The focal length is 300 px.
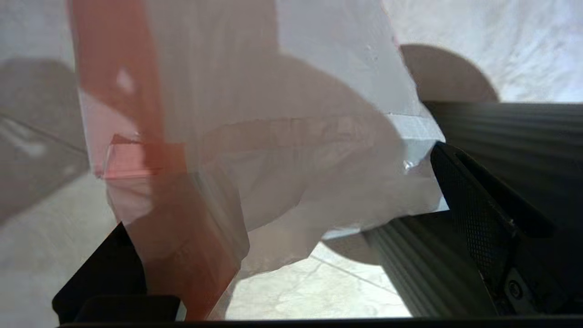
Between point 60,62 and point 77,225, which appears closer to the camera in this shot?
point 60,62

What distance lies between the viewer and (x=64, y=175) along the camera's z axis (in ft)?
1.02

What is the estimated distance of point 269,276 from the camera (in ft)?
1.28

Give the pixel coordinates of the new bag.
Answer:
[282,150]

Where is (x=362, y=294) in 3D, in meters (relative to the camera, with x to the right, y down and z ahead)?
(0.101, 0.180, 0.417)

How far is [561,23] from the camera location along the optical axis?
13.09 inches

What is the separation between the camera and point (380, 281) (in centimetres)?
41.5

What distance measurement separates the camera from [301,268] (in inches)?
15.37

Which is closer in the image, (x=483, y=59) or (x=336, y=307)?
(x=483, y=59)

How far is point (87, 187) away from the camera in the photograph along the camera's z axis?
31.7 cm

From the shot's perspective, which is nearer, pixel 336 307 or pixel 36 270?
pixel 36 270

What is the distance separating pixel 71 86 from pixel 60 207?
13.1 cm

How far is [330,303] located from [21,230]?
1.250 ft

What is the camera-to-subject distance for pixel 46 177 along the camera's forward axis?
12.11 inches

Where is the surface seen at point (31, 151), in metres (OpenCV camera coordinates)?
(-0.263, -0.017, 0.298)

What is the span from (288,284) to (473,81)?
33.8 centimetres

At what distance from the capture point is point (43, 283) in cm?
34.1

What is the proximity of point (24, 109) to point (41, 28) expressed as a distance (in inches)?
3.08
